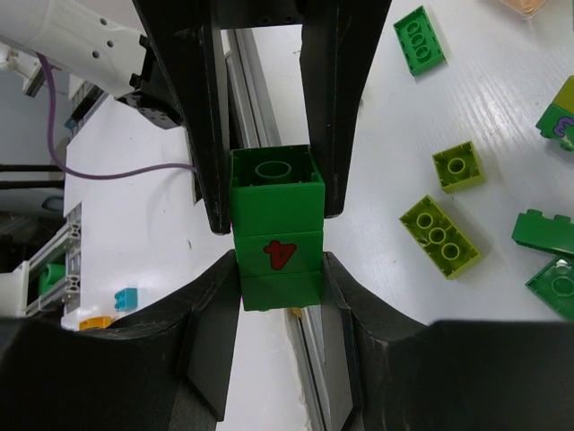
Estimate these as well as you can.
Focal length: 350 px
**Question:** Which sits closer to the camera, pixel <379, 174> or pixel <152, 226>, in this frame?
**Answer:** pixel <379, 174>

**Question:** Distance from camera: which is greater, pixel <451, 247> or pixel <308, 101>?
**Answer:** pixel <451, 247>

**Question:** What's the camera's distance to pixel <457, 304>?
**Answer:** about 28.0 cm

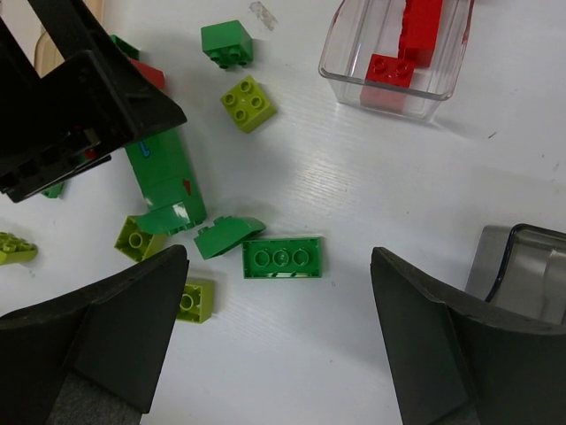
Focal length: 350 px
**Question:** Which sits closer to the camera, pixel <278, 364> or pixel <76, 158>, in this frame?
**Answer:** pixel <76, 158>

**Question:** Distance from camera: which is greater, pixel <37, 232> or pixel <312, 135>?
**Answer:** pixel <37, 232>

**Question:** What's the camera's distance to pixel <239, 189>?
**Answer:** about 29.6 cm

